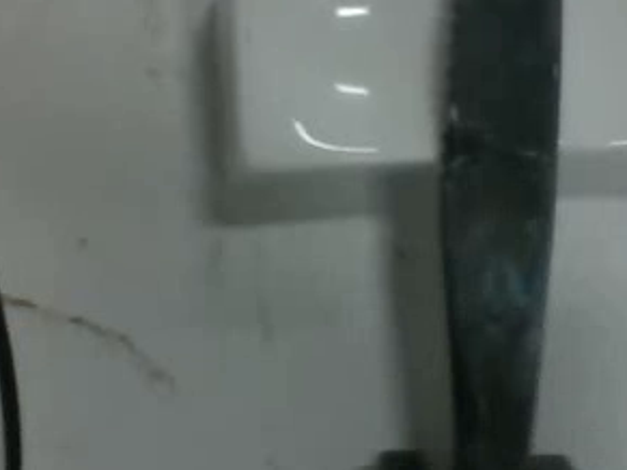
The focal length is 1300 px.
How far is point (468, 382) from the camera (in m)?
0.182
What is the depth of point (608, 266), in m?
0.207
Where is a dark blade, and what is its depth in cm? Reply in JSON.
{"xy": [505, 208], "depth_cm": 18.4}
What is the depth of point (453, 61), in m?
0.187
